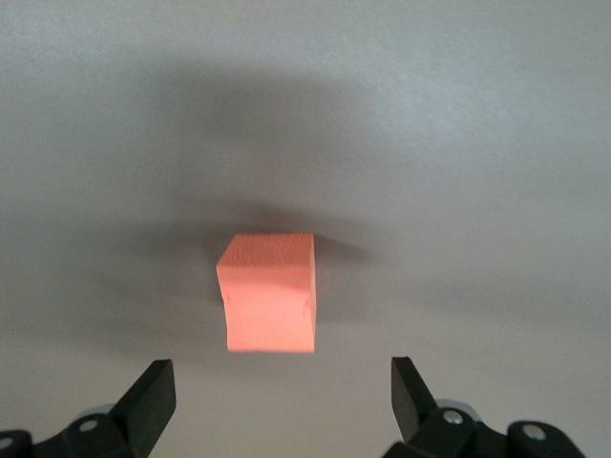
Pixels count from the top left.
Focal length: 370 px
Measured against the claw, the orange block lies left.
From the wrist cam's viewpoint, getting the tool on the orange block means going up.
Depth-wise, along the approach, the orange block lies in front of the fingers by 7cm.
